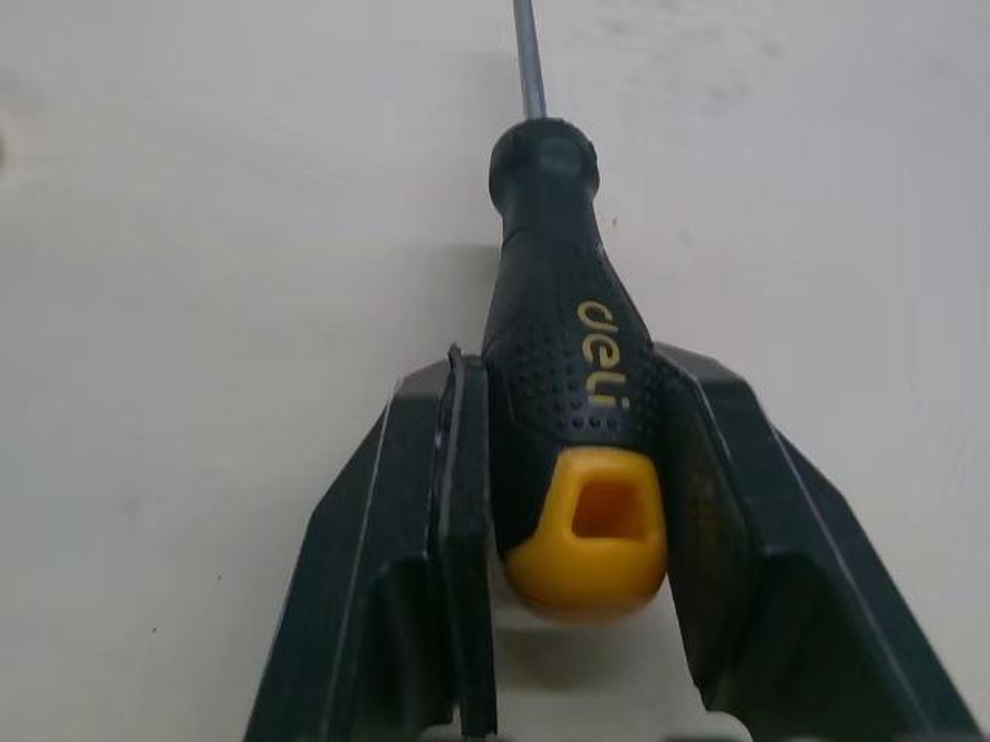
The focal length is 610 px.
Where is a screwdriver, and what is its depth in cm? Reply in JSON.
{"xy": [576, 413], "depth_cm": 7.3}
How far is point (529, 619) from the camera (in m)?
0.08
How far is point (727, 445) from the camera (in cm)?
6.4
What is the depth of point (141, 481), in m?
0.10
